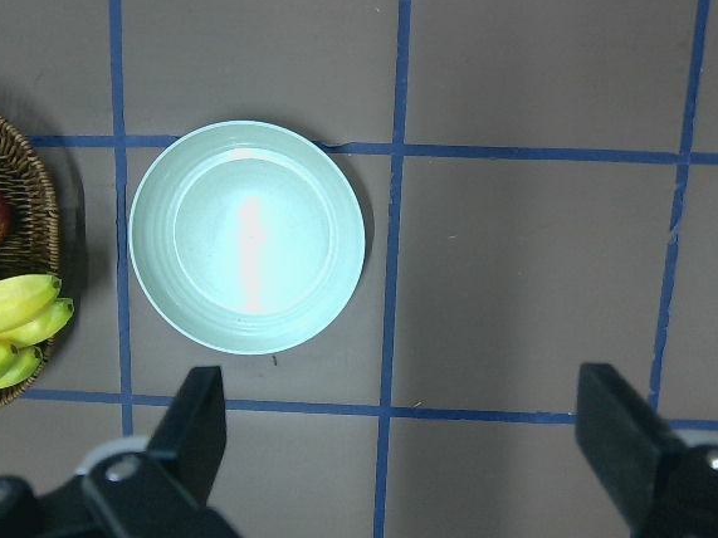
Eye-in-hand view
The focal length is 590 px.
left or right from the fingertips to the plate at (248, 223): Left
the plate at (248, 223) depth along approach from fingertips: 0.349 metres
